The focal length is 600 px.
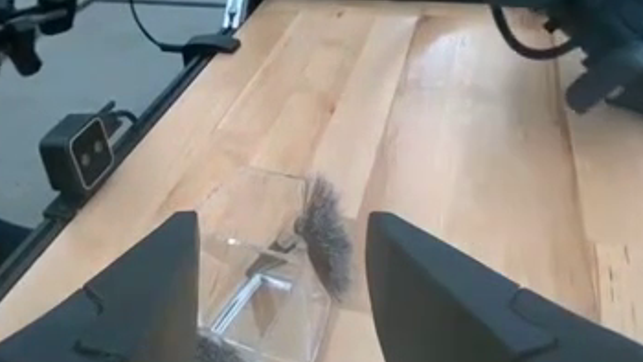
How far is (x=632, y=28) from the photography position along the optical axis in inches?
17.39

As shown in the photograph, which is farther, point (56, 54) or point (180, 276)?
point (56, 54)

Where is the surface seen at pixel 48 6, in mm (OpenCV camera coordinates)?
(-267, -171, 542)

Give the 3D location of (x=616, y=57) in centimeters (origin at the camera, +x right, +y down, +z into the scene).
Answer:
(19.9, -8.6, 43.6)

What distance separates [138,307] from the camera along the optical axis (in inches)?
2.63

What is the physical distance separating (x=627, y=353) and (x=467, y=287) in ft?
0.061

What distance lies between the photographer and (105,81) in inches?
91.60

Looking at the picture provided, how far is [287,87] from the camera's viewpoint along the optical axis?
0.564 metres

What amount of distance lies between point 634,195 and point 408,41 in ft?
0.926

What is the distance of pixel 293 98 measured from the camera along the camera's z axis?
0.544 m

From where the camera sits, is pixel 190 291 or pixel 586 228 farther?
pixel 586 228

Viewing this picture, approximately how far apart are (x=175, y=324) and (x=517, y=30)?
63.8cm

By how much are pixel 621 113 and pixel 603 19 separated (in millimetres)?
100

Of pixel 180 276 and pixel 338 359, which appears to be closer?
pixel 180 276

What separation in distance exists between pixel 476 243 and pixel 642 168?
0.148 metres

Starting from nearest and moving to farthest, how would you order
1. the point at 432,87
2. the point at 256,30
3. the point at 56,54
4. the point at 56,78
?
the point at 432,87 → the point at 256,30 → the point at 56,78 → the point at 56,54

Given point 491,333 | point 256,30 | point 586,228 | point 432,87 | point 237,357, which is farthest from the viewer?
point 256,30

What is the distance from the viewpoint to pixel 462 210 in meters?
0.419

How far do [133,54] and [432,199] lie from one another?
2.368 m

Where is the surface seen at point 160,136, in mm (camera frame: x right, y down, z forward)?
(-138, -38, 497)

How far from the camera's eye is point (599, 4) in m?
0.441

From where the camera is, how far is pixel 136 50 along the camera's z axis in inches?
101.21

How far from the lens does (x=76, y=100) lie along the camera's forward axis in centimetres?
221.6
